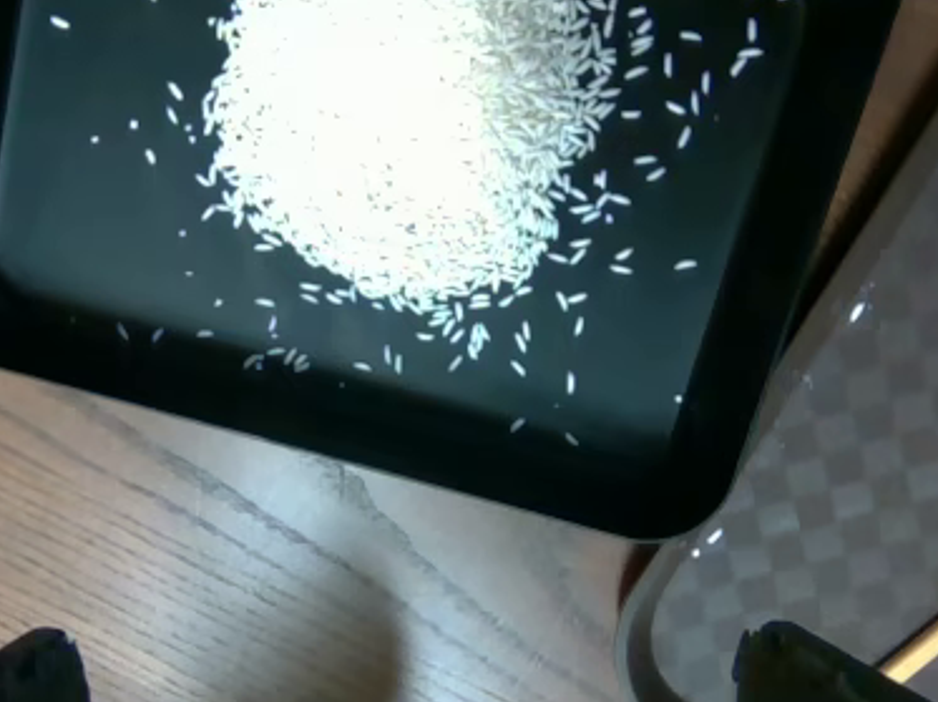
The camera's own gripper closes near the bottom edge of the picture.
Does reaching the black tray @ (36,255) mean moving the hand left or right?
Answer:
left
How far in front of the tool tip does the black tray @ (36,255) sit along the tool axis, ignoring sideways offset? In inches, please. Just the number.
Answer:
8.1
